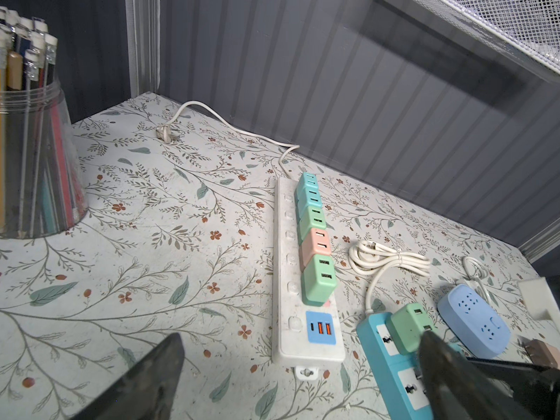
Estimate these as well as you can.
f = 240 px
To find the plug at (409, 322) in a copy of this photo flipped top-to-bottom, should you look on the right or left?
right
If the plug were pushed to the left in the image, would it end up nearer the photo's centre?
yes
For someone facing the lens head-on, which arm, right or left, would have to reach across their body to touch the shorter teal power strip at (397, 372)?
right
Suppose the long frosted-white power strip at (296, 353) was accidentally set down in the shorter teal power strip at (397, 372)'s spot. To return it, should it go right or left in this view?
left
